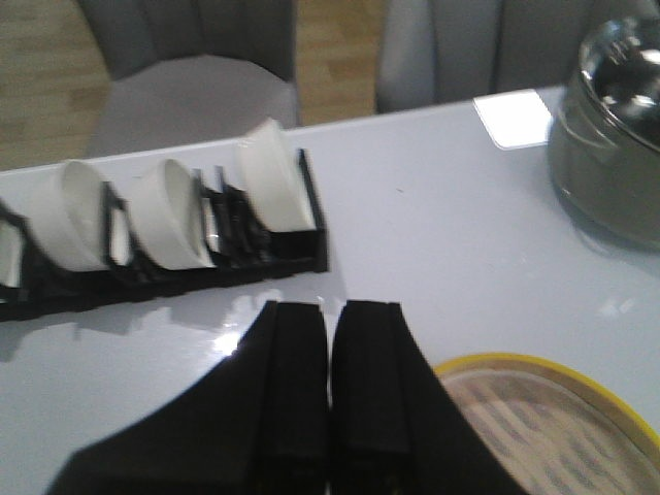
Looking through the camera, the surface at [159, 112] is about 1.15 meters away.
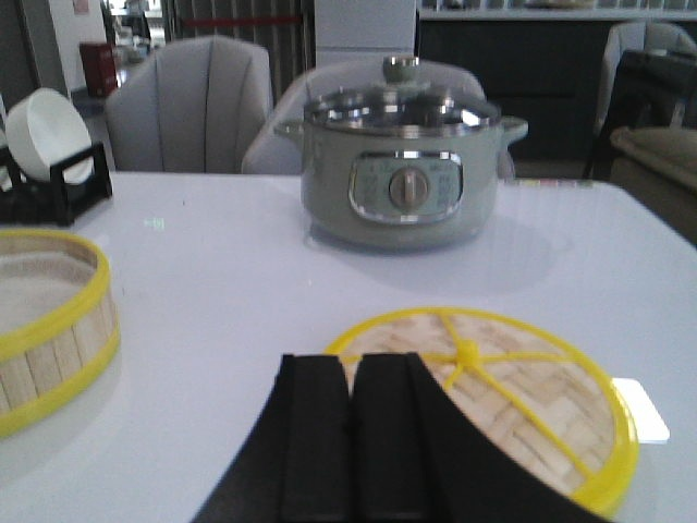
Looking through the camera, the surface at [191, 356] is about 0.45 meters away.
